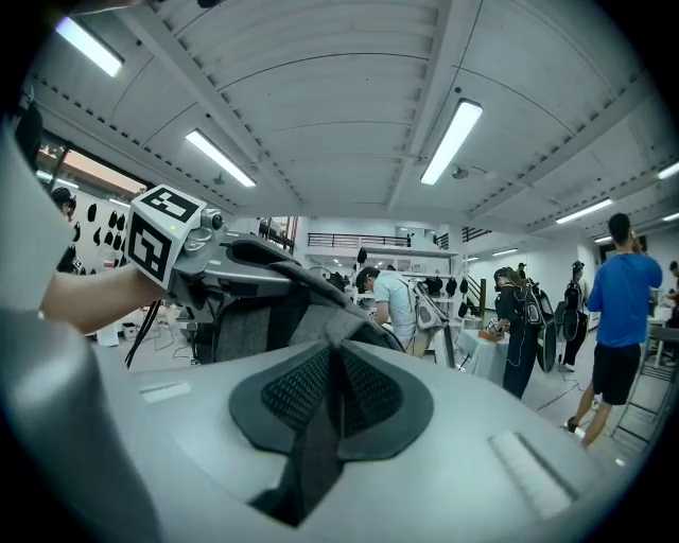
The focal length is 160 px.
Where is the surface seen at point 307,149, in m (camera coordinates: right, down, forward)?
(-0.437, -1.553, 1.843)

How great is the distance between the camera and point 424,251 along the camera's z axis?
8.720 feet

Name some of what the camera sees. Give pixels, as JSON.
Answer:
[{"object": "dark strap", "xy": [318, 419]}]

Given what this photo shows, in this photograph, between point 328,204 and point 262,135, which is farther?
point 328,204

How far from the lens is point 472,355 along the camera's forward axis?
1370 mm

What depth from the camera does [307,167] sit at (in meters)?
2.251

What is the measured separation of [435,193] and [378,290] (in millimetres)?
2524

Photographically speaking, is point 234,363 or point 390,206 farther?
point 390,206

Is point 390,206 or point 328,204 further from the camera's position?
point 328,204

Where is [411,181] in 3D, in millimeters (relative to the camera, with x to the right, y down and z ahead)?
(1180, -1384, 2355)

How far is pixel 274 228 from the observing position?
5.363 metres

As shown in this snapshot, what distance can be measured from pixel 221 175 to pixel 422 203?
3.666 meters

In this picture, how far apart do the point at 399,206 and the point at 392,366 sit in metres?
3.663

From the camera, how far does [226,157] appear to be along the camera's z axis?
4.581ft

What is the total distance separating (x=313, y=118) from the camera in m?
1.350

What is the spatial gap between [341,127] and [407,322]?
81.82 inches

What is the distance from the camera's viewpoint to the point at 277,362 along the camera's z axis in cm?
7.3

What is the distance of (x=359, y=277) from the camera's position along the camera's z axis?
2.599 meters
